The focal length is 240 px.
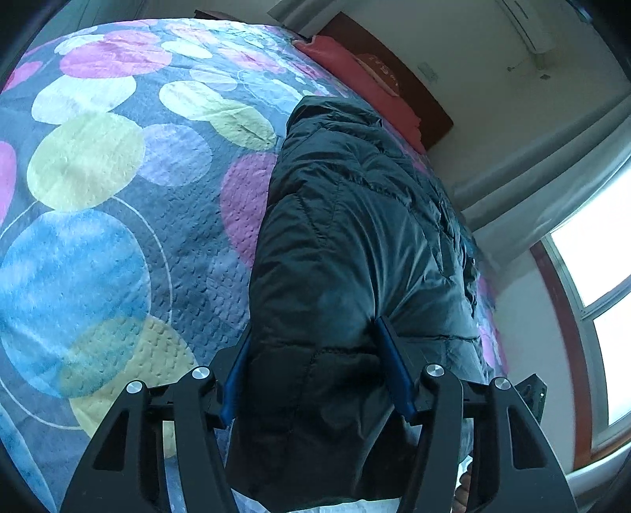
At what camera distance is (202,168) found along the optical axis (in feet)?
0.568

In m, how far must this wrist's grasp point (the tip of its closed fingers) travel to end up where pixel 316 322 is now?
0.046

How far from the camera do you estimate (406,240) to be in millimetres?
130

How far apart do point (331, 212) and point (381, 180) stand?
0.060m

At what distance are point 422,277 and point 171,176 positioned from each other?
18.4cm

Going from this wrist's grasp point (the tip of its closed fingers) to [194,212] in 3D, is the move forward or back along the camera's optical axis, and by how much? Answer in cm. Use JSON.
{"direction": "forward", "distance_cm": 2.3}

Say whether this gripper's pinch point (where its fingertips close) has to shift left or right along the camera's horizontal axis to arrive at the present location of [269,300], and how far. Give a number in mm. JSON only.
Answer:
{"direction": "left", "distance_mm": 19}

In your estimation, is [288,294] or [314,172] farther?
[314,172]

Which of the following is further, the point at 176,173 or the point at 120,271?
the point at 176,173

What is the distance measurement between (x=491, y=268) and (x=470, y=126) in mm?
1241

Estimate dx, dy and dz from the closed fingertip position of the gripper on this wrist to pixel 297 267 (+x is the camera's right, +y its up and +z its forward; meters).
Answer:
(-0.008, 0.034, -0.031)

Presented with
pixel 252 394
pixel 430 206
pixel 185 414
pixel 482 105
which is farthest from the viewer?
pixel 482 105

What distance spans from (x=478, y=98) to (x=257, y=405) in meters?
2.209

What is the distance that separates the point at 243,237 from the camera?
0.176m

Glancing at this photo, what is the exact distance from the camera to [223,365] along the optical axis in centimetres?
7.7

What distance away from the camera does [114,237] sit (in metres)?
0.106

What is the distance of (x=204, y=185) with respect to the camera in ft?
0.552

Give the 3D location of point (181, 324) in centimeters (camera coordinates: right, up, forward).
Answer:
(-7.7, -3.4, 11.9)

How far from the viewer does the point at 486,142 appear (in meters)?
1.116

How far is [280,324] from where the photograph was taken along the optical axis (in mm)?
87

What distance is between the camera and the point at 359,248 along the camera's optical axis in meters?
0.110

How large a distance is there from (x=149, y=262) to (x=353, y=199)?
125 mm

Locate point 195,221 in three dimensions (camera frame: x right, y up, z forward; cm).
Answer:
(-8.5, 3.0, 15.1)

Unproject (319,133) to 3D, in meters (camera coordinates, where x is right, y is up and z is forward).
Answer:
(0.001, 0.105, 0.174)

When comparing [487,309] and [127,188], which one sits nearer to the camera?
[127,188]

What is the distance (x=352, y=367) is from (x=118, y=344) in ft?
0.378

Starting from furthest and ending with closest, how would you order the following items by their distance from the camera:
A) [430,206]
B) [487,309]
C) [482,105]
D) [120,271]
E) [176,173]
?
1. [482,105]
2. [487,309]
3. [430,206]
4. [176,173]
5. [120,271]
